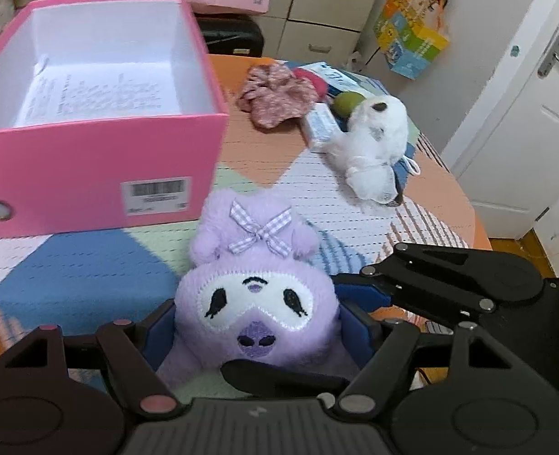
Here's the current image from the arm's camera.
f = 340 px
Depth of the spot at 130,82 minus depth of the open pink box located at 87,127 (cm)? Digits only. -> 20.0
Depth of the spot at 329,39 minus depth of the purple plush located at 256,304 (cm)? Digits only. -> 107.1
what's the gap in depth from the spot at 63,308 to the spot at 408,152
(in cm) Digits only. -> 24.2
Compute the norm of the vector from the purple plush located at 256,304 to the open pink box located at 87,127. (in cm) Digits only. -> 13.7
